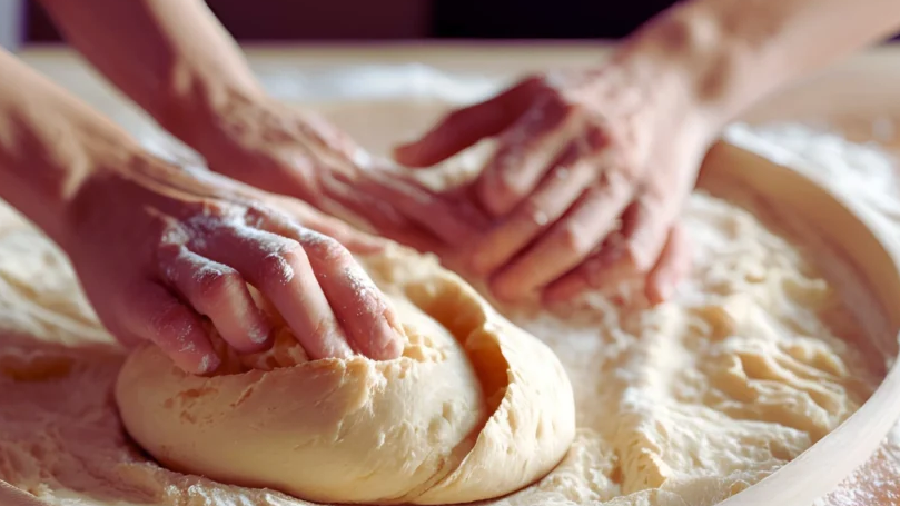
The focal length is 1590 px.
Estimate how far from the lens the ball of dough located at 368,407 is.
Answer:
71.2 centimetres
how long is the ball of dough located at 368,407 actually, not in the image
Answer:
20.5 centimetres
